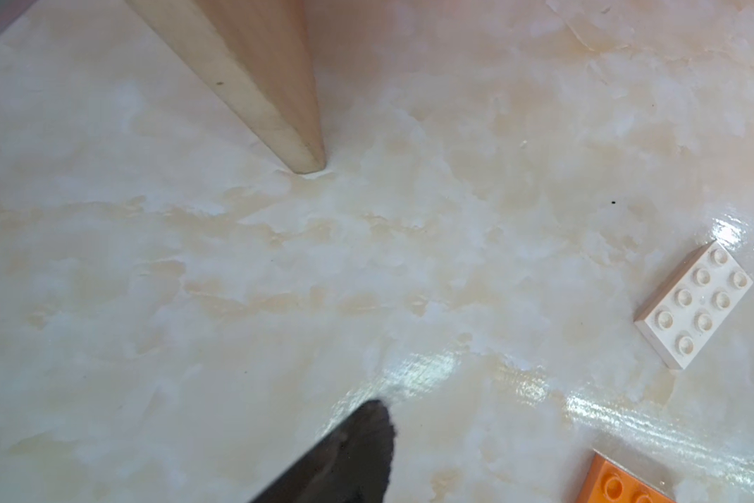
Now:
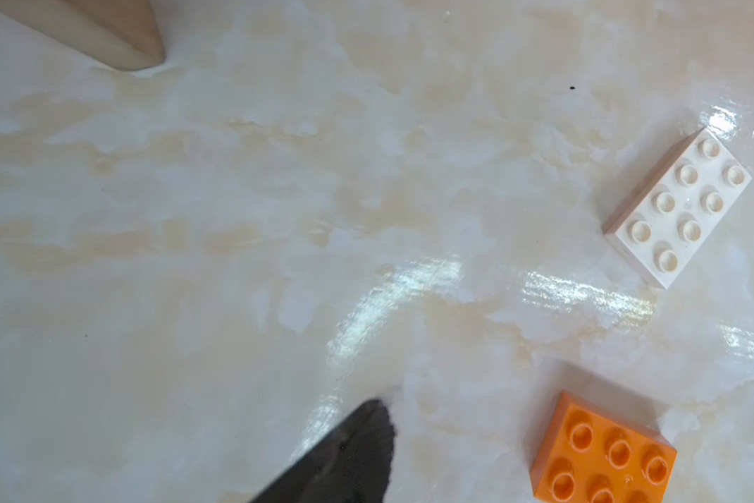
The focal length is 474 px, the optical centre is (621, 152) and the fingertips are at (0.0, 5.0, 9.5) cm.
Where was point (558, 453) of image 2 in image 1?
out of view
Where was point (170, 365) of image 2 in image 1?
[302, 401]
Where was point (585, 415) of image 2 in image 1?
[617, 470]
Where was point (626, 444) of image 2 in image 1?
[649, 499]
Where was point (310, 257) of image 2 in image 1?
[410, 323]
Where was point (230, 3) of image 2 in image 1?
[374, 129]
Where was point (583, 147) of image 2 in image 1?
[619, 249]
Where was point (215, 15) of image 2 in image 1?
[363, 137]
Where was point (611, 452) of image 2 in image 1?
out of view
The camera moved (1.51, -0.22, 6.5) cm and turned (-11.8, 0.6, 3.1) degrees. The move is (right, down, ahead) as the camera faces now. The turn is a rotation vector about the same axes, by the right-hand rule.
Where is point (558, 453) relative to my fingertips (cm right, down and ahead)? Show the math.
Same point in image 1: out of view, so can't triangulate
Depth: about 17.6 cm
Right of the camera: about -2.3 cm
Down from the camera: about 10.5 cm
From the fingertips = (right, down, depth) - fingertips = (-2.3, 10.5, 17.6) - (0.0, 5.0, 9.5) = (-2.3, 5.5, 8.1) cm
Between the fingers? no
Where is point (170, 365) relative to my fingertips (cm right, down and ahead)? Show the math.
Same point in image 1: (302, 401)
Lens distortion: small
With the camera's turn undone = (302, 401) rotated by (11.8, -0.6, -3.1) degrees = (332, 304)
Shift in x = 332 - 170 = 162 px
Pixels from centre = 332 - 621 = -289 px
Depth = (focal length * move right - pixels from centre * move ahead) / shift = (474 * 1.51 - (-289) * 6.5) / 162 = (715.74 - (-1878.5)) / 162 = 2594.24 / 162 = 16.0 cm
Right of the camera: about -15.3 cm
Down from the camera: about 6.7 cm
From the fingertips = (right, down, depth) - fingertips = (-15.3, 6.7, 16.0) - (0.0, 5.0, 9.5) = (-15.3, 1.7, 6.5) cm
Between the fingers? no
